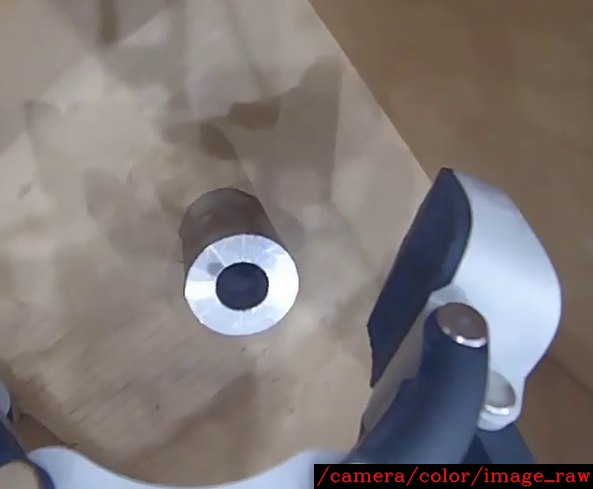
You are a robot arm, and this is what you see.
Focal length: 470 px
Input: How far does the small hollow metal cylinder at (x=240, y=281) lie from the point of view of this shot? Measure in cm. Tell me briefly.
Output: That's 17.3 centimetres.
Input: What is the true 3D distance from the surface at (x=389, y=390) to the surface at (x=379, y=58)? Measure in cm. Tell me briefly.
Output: The distance is about 12.0 centimetres.
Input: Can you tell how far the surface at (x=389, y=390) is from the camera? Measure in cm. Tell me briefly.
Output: Somewhere near 8.3 centimetres.
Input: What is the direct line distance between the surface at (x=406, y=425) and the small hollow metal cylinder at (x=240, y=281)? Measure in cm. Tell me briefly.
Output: They're about 10.5 centimetres apart.
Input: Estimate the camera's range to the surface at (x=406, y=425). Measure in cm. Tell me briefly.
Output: I'd say 7.4 centimetres.
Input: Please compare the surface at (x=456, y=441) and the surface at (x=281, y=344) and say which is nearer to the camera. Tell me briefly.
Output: The surface at (x=456, y=441) is the nearer one.
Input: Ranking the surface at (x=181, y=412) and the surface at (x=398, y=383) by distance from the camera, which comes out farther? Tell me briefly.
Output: The surface at (x=181, y=412) is farther.
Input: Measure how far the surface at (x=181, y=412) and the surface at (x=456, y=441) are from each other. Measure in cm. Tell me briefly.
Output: It's about 19.6 centimetres.
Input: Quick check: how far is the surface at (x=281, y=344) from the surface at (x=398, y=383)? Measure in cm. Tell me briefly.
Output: They're about 16.3 centimetres apart.
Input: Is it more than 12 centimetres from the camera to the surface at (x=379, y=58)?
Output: yes
